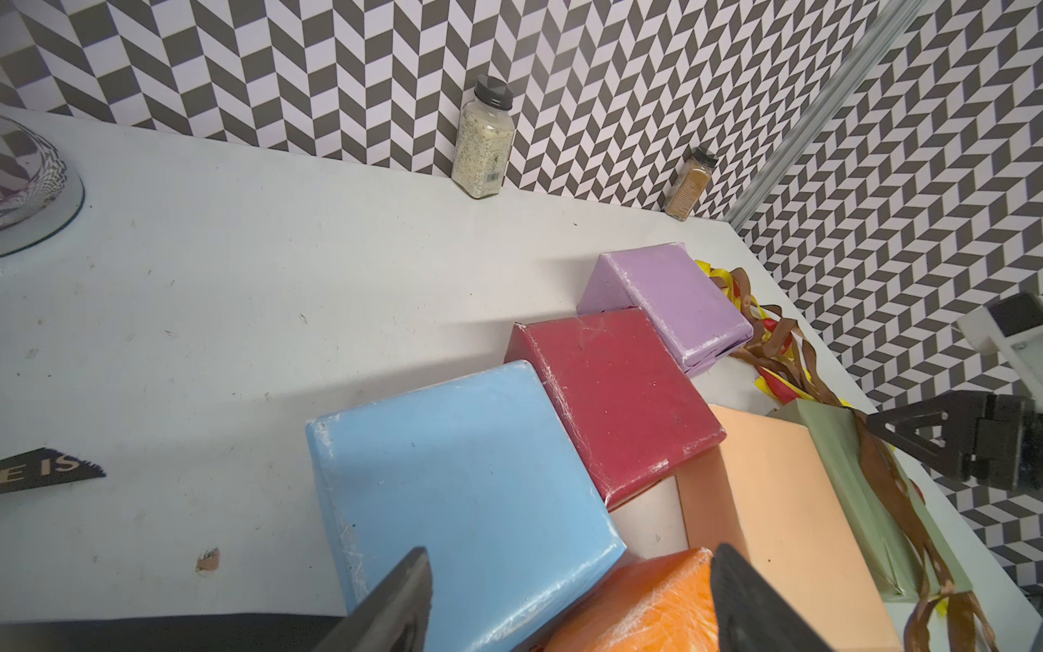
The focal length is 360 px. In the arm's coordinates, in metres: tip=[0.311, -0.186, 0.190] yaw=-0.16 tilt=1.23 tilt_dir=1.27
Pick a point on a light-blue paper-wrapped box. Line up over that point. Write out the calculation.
Light-blue paper-wrapped box: at (451, 469)
Spot straight below the gripper: (455, 608)
Gap right in the image ≈ -0.012 m
Gap up in the image ≈ 0.059 m
Image right, in the arm's axes = (cos(yaw), sin(yaw)) = (cos(-0.16), sin(-0.16)) = (0.987, -0.159)
Image up, in the arm's axes = (-sin(yaw), cos(yaw)) = (0.159, 0.987)
Move = gap right × image right + gap up × image up = -0.012 × (0.987, -0.159) + 0.059 × (0.159, 0.987) = (-0.002, 0.060) m
Target = tip + move = (0.311, -0.186) + (-0.002, 0.060) = (0.309, -0.126) m
Length of the move = √((-0.002)² + 0.060²) = 0.060 m
Lined up already (within 0.02 m)? 0.060 ≥ 0.02, so no
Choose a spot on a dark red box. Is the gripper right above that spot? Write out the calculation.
Dark red box: at (639, 419)
Spot straight below the gripper: (455, 608)
Gap right in the image ≈ 0.119 m
Gap up in the image ≈ 0.114 m
Image right, in the arm's axes = (cos(yaw), sin(yaw)) = (cos(-0.16), sin(-0.16)) = (0.987, -0.159)
Image up, in the arm's axes = (-sin(yaw), cos(yaw)) = (0.159, 0.987)
Move = gap right × image right + gap up × image up = 0.119 × (0.987, -0.159) + 0.114 × (0.159, 0.987) = (0.136, 0.094) m
Target = tip + move = (0.311, -0.186) + (0.136, 0.094) = (0.447, -0.092) m
Length of the move = √(0.136² + 0.094²) = 0.165 m
Lined up (within 0.02 m)? 0.165 ≥ 0.02, so no
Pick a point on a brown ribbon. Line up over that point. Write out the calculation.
Brown ribbon: at (878, 463)
Spot straight below the gripper: (455, 608)
Gap right in the image ≈ 0.414 m
Gap up in the image ≈ 0.135 m
Image right, in the arm's axes = (cos(yaw), sin(yaw)) = (cos(-0.16), sin(-0.16)) = (0.987, -0.159)
Image up, in the arm's axes = (-sin(yaw), cos(yaw)) = (0.159, 0.987)
Move = gap right × image right + gap up × image up = 0.414 × (0.987, -0.159) + 0.135 × (0.159, 0.987) = (0.430, 0.067) m
Target = tip + move = (0.311, -0.186) + (0.430, 0.067) = (0.741, -0.119) m
Length of the move = √(0.430² + 0.067²) = 0.435 m
Lined up already (within 0.02 m)? 0.435 ≥ 0.02, so no
